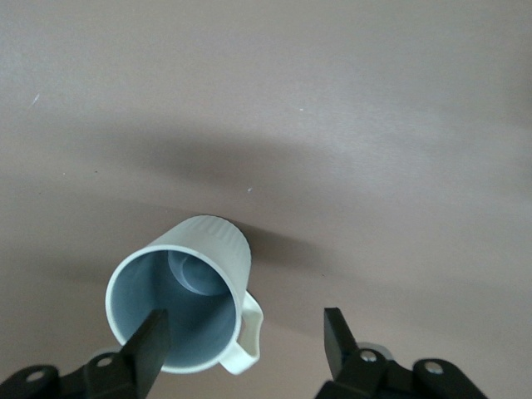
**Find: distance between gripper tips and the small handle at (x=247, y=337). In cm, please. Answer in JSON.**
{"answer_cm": 14.7}

